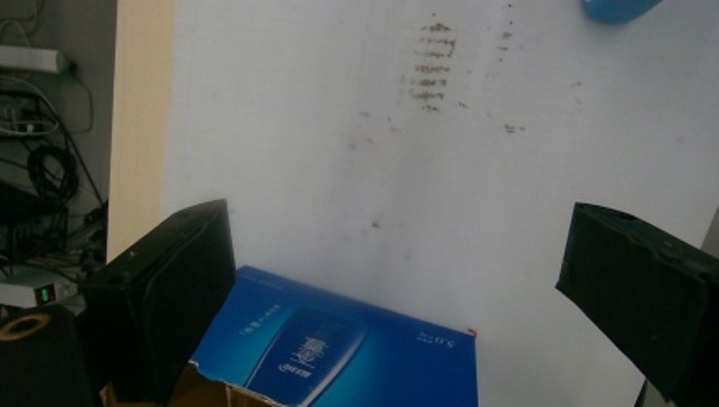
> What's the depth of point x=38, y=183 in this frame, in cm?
131.0 cm
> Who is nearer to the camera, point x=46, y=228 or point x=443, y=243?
point x=443, y=243
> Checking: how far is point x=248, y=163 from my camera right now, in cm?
37.6 cm
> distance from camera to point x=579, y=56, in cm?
28.8 cm
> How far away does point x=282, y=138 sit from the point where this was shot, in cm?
36.2 cm
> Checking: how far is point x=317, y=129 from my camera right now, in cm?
35.1 cm
